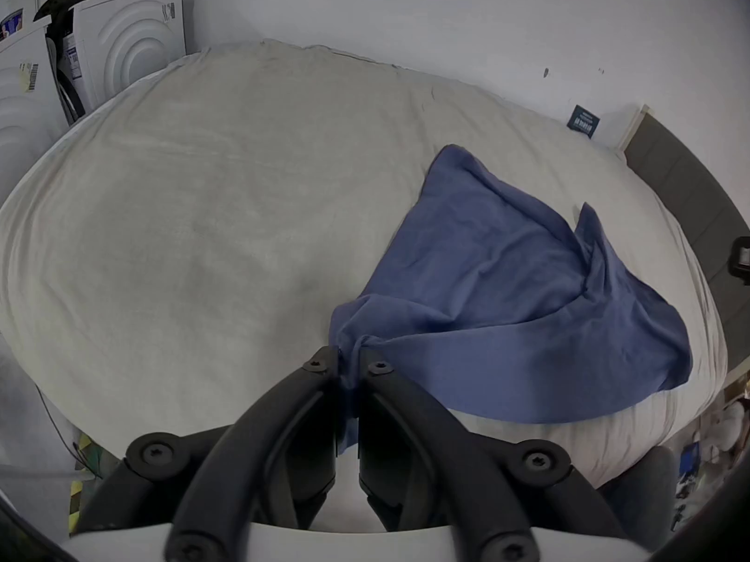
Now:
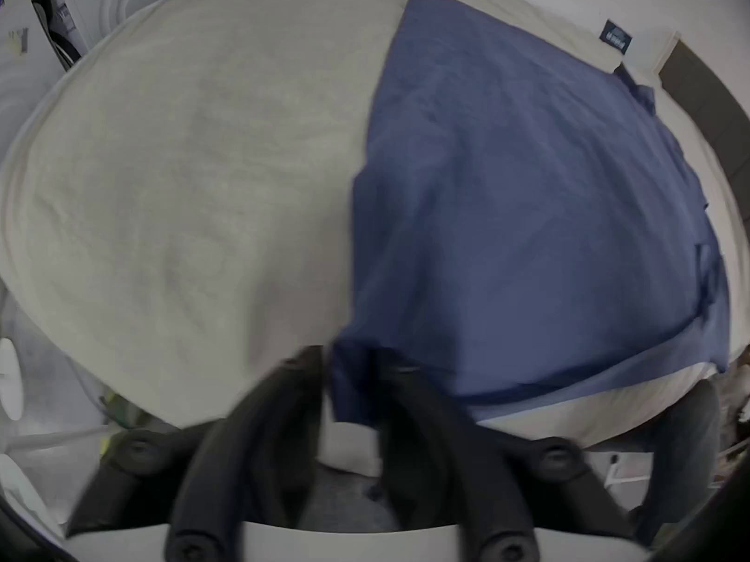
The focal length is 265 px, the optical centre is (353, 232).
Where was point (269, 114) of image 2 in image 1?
[257, 275]
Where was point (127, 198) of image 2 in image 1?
[141, 328]
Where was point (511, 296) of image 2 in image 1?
hidden
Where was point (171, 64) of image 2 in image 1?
[170, 183]
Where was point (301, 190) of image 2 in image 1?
[282, 352]
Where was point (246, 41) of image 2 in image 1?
[237, 175]
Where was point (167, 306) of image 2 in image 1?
[185, 424]
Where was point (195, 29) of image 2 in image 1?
[192, 138]
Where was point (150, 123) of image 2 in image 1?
[154, 255]
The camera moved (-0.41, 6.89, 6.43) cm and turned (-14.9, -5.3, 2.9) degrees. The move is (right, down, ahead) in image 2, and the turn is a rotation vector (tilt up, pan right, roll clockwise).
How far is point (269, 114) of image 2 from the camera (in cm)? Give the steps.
In image 1: (257, 275)
Lens distortion: too large to triangulate
Depth ≈ 17.5 cm
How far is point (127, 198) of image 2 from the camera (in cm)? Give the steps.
In image 1: (141, 328)
Lens distortion: too large to triangulate
Depth ≈ 14.3 cm
